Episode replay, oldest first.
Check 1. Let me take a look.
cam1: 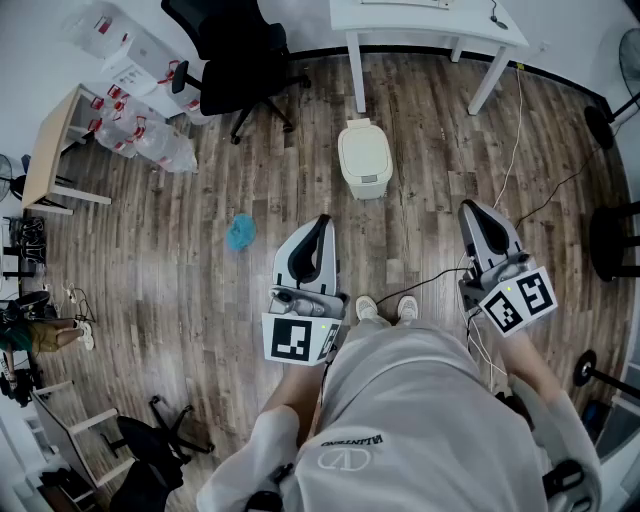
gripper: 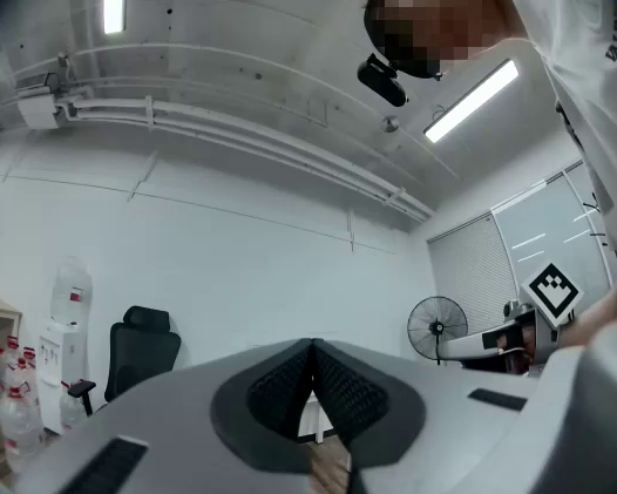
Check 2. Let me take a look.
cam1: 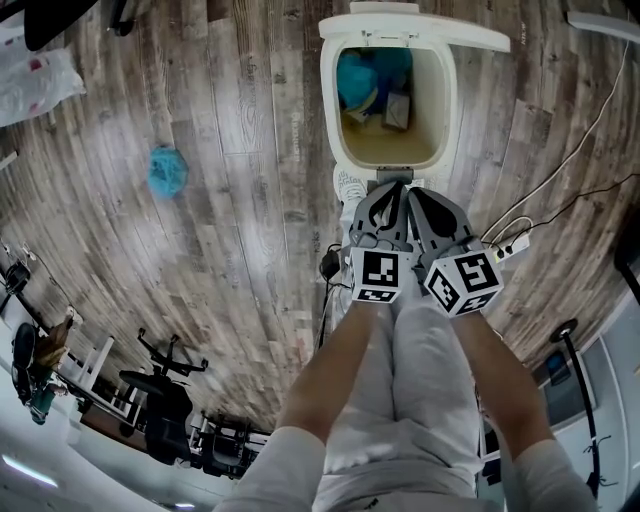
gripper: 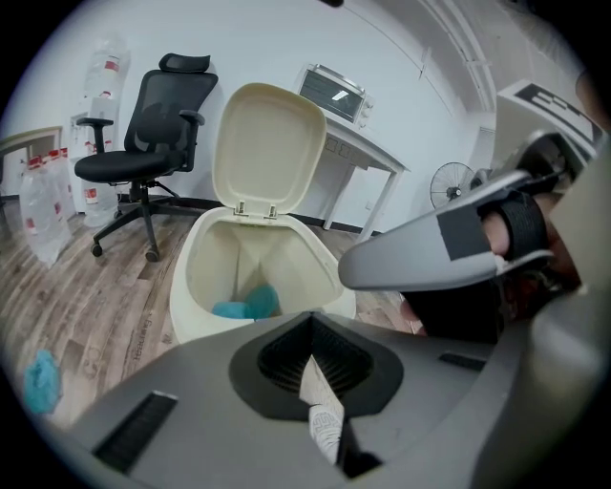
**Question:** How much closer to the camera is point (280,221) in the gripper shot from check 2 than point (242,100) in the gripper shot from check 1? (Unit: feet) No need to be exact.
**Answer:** 4

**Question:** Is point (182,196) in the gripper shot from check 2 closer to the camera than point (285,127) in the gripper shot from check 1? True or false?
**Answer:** True.

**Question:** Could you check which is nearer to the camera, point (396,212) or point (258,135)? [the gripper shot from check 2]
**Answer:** point (258,135)

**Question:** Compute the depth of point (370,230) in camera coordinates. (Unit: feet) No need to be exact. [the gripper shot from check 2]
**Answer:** 3

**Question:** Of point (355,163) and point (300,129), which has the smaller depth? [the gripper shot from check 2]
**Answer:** point (300,129)

